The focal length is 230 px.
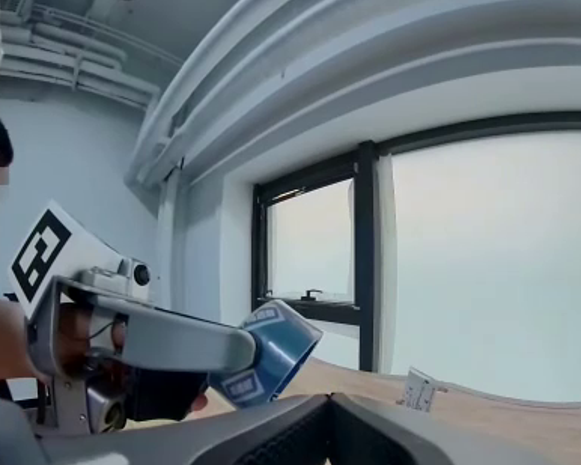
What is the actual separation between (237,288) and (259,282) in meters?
0.170

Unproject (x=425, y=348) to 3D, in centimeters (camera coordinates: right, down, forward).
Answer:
(60.9, 51.4, 82.5)

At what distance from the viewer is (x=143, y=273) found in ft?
0.589

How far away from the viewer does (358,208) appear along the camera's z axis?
1102 mm

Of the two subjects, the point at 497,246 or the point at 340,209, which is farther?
the point at 340,209

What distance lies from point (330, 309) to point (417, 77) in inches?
45.02

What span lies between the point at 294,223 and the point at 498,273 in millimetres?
1180

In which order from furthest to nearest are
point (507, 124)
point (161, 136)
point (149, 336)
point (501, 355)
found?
point (161, 136) → point (507, 124) → point (501, 355) → point (149, 336)

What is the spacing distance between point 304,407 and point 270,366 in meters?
0.040

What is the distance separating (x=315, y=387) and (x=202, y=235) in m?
1.474

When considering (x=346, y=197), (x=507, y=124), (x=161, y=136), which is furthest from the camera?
(x=161, y=136)

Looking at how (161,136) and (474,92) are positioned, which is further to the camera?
(161,136)

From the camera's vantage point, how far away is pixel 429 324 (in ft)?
2.743

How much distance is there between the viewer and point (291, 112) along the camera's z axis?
120.5 centimetres

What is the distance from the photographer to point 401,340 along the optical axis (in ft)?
3.006

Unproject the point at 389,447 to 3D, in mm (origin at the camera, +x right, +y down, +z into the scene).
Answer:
(31, 71, 49)

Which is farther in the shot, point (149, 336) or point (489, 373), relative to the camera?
point (489, 373)

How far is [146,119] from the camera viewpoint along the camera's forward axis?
5.971ft

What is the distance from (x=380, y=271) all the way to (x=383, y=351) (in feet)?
1.318

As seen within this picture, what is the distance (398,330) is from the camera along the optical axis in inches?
36.87

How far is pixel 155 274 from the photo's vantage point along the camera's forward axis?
6.244 ft

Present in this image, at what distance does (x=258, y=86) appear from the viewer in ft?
3.427

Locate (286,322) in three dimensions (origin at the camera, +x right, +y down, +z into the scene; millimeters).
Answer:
(-3, 56, 135)
